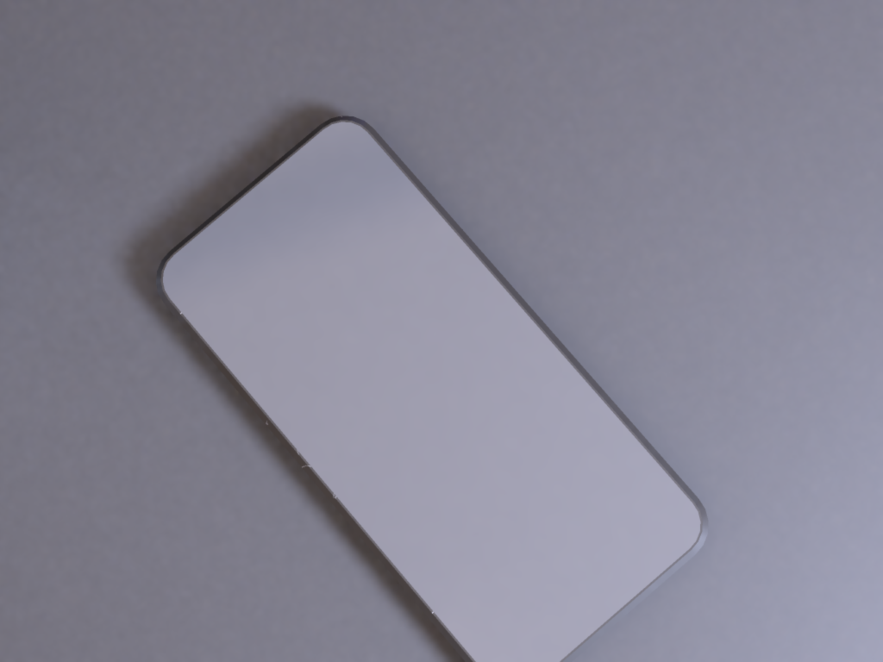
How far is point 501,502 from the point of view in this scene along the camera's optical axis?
467 mm

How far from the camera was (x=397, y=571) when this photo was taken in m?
0.466

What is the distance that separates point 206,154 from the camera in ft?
1.613

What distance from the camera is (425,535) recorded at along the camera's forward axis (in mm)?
466

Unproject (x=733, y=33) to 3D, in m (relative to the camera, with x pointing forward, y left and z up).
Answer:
(0.489, -0.074, 0.076)

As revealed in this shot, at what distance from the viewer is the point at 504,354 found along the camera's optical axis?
0.472 meters

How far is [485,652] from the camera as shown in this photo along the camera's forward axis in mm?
462

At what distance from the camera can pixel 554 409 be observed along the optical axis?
0.469 metres

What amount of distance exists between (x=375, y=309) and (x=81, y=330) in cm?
7.6

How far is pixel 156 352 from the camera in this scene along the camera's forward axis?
485 millimetres

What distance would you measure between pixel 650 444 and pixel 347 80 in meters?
0.121

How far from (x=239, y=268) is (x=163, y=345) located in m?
0.028

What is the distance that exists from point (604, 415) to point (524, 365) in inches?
0.90

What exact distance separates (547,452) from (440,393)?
0.030 metres

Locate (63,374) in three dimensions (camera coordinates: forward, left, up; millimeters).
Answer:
(485, 95, -11)

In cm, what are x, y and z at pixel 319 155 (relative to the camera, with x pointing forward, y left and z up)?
(48.2, 3.0, 4.4)

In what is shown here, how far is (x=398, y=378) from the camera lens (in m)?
0.472
